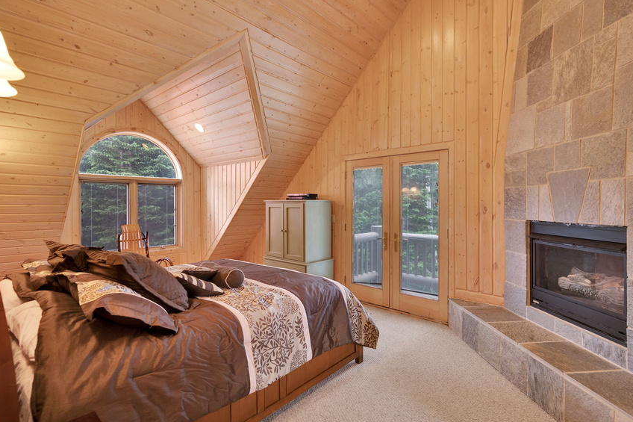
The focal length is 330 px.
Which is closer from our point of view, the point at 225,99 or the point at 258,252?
the point at 225,99

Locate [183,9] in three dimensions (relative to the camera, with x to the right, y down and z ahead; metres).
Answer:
(-1.04, -1.58, 2.58)

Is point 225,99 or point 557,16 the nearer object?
point 557,16

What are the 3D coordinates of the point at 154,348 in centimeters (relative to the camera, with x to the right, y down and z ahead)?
(-71, 60, 151)

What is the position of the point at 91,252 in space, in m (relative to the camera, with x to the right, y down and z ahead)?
(-1.28, 0.24, 1.95)

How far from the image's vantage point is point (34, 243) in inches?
147

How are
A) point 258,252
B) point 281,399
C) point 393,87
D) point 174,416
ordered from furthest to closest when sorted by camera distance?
1. point 258,252
2. point 393,87
3. point 281,399
4. point 174,416

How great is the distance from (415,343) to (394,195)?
1.62 meters

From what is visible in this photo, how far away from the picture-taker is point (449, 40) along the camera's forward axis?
3401mm

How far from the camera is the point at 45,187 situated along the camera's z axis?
334cm

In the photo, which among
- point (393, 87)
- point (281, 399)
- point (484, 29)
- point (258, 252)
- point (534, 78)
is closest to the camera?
point (281, 399)

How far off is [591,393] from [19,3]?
402 centimetres

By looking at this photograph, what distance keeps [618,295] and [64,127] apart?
4363 mm

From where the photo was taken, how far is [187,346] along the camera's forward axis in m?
1.60

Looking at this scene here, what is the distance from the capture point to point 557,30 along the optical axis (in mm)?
2401

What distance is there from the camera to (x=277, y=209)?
455cm

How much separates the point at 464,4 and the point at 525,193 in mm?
2067

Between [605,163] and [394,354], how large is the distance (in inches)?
82.1

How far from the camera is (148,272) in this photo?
1.85 metres

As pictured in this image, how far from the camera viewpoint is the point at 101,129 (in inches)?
180

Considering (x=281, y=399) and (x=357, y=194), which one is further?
(x=357, y=194)

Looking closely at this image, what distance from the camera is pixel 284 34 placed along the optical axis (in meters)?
3.26

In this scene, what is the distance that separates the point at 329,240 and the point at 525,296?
2.39 metres
